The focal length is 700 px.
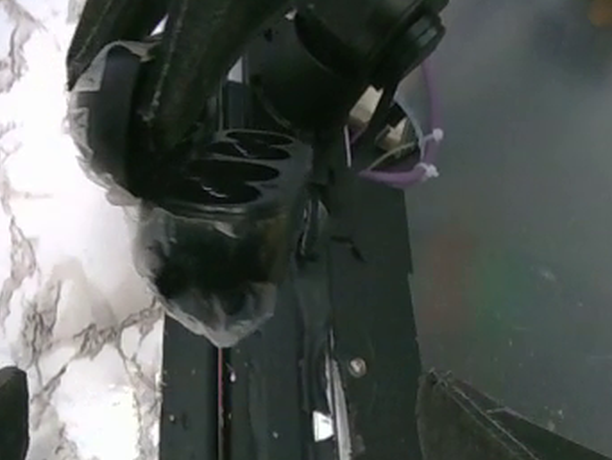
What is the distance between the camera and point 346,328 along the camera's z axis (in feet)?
1.333

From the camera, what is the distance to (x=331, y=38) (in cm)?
38.8

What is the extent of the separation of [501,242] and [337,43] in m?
0.206

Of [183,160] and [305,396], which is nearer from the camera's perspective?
[183,160]

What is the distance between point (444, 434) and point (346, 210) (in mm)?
330

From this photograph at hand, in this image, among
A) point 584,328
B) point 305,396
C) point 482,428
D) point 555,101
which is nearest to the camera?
point 482,428

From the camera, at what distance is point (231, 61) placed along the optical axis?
12.8cm

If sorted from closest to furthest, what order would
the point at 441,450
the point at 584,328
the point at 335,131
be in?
1. the point at 441,450
2. the point at 335,131
3. the point at 584,328

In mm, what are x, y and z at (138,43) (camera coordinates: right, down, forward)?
(-27, -29, 113)

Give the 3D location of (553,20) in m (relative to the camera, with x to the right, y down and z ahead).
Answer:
(0.236, -0.199, 0.712)

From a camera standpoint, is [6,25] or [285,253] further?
[6,25]

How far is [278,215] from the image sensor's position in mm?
109

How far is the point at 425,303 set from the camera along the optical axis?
446mm

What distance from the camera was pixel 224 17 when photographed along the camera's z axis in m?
0.111

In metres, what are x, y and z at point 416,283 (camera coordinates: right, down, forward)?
(0.069, 0.035, 0.451)

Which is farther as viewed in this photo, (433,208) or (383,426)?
(433,208)

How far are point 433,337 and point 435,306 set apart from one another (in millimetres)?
22

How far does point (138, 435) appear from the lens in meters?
0.319

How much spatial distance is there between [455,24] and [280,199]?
0.558 meters

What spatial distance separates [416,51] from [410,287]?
0.146 m

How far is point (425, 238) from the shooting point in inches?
18.74

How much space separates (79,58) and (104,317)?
0.247 m

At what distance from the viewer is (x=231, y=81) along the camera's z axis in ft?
1.538
